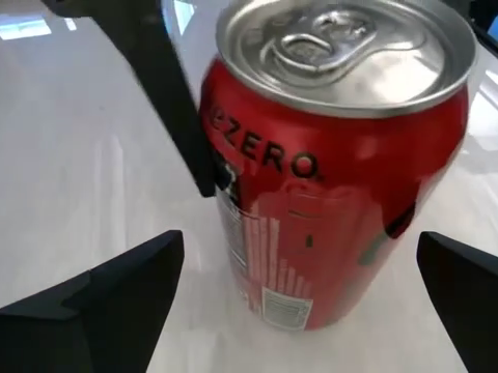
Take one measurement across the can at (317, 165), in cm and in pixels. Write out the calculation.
True size ≈ 5.2 cm
Edges: (225, 165), (448, 165)
Size in the image = 448 − 225 = 223 px
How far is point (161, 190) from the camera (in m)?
0.20
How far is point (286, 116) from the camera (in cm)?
6.9
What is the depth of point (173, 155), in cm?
21.8
